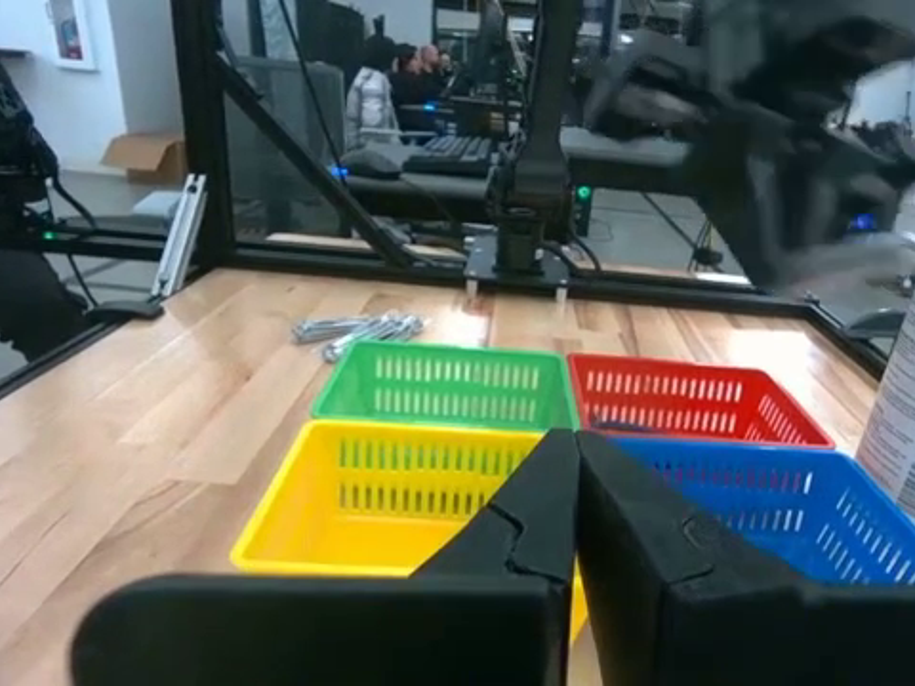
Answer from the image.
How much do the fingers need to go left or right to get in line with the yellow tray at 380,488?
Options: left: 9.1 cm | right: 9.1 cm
left: 9.1 cm
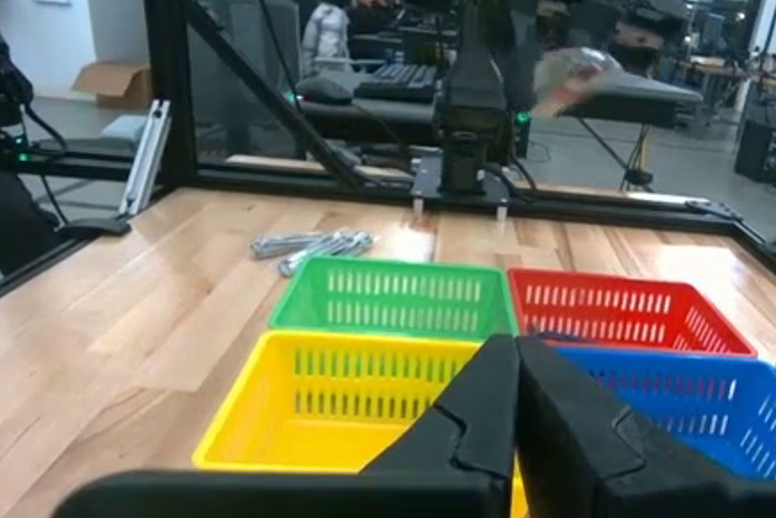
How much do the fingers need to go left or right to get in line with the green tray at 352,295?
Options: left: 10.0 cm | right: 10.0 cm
left: 10.0 cm
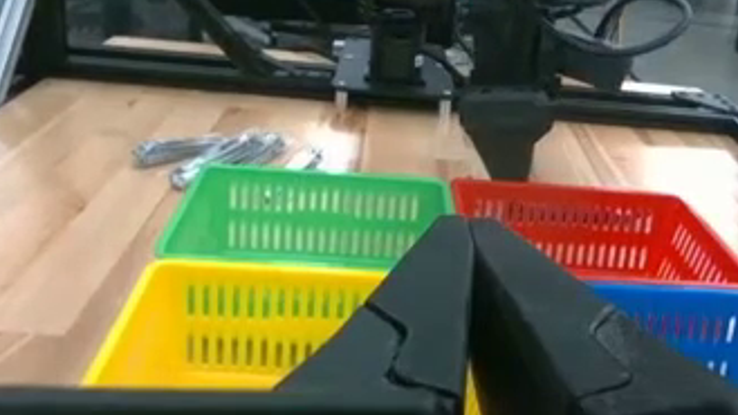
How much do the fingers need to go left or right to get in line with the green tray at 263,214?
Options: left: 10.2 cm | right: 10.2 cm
left: 10.2 cm
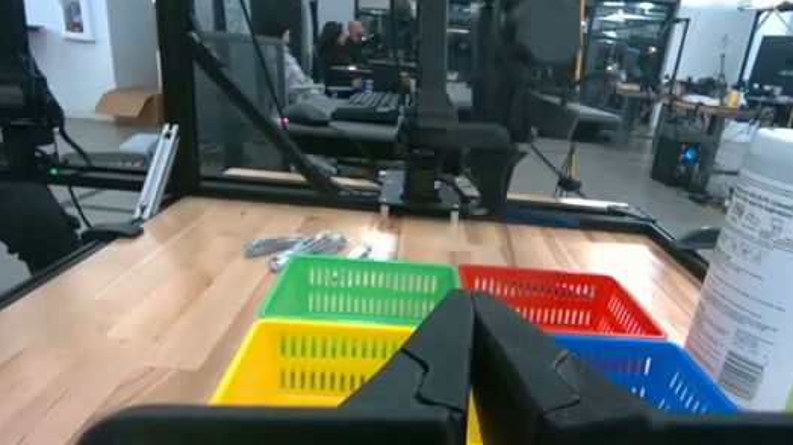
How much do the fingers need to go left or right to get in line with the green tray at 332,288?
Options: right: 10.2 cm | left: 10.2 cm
left: 10.2 cm
